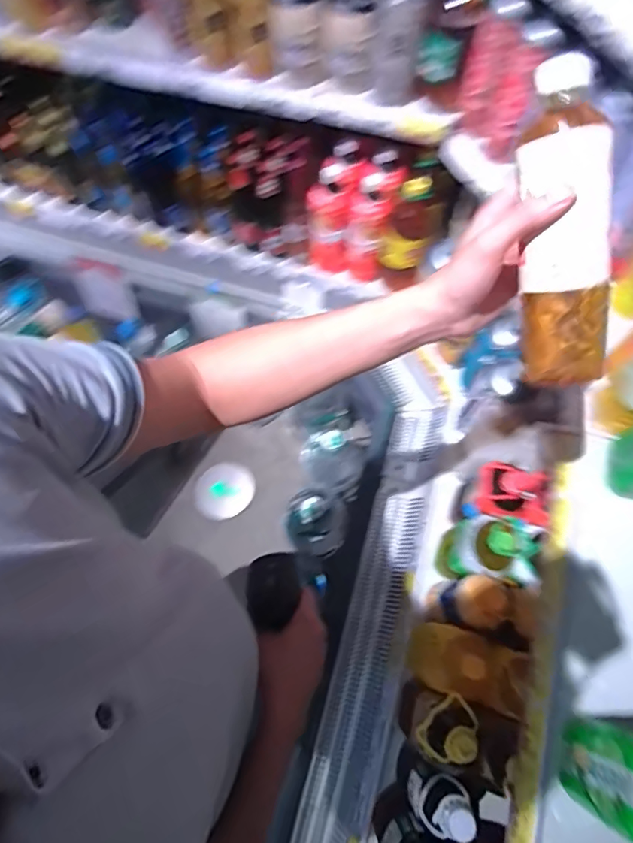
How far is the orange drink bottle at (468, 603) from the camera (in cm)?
92.7
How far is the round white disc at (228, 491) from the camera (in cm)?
161.1
